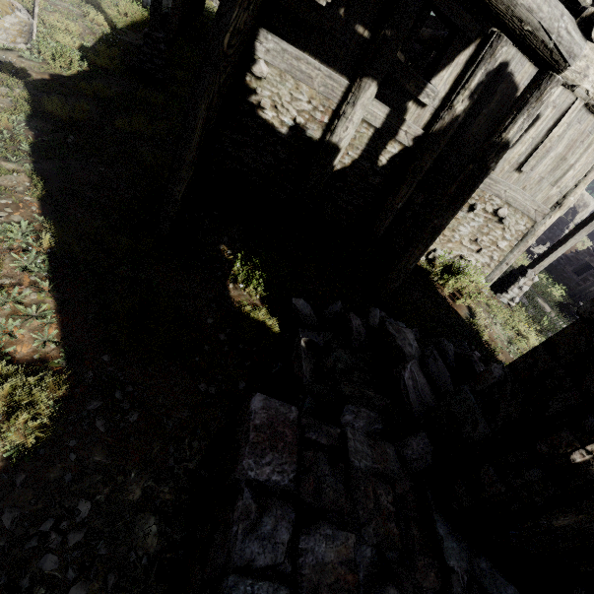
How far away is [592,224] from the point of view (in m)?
9.51

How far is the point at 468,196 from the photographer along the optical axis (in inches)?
230

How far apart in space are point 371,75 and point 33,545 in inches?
315

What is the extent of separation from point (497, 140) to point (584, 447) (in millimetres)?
4879

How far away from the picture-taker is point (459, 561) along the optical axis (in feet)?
10.0

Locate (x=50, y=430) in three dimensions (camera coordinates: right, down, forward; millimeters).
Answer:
(-2327, 1271, 2951)

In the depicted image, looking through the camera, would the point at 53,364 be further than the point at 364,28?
No

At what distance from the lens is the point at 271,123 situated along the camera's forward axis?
6.67m

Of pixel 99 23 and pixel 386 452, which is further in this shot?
pixel 99 23

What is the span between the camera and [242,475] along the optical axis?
2621 millimetres

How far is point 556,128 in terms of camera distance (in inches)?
295

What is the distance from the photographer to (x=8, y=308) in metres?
3.71

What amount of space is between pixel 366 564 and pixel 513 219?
9723mm

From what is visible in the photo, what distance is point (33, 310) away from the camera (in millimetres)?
3824

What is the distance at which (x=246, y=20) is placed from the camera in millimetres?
3940

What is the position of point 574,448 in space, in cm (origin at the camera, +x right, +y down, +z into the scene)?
(234, 128, 265)

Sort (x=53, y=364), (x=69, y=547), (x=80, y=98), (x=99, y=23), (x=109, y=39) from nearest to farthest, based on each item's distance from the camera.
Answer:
1. (x=69, y=547)
2. (x=53, y=364)
3. (x=80, y=98)
4. (x=109, y=39)
5. (x=99, y=23)

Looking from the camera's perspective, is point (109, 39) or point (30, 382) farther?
point (109, 39)

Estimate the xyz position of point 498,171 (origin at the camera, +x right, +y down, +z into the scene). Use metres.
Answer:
(5.15, -3.18, 8.11)

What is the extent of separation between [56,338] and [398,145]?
747 cm

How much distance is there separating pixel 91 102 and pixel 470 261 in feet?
37.5

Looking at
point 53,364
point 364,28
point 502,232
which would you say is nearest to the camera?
point 53,364

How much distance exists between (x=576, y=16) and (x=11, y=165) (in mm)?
9111
